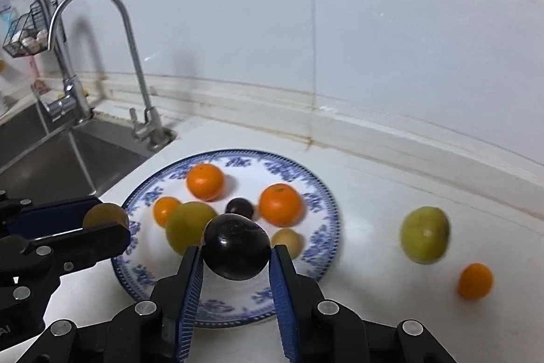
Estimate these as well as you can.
More than 0.02 metres wide: is that true of the orange at 279,205?
Answer: yes
What's the depth to the blue-patterned plate at 227,302? In m, please.
Answer: 0.203
Figure out whether the orange at 279,205 or the faucet at 149,130 is nearer the camera.
Answer: orange
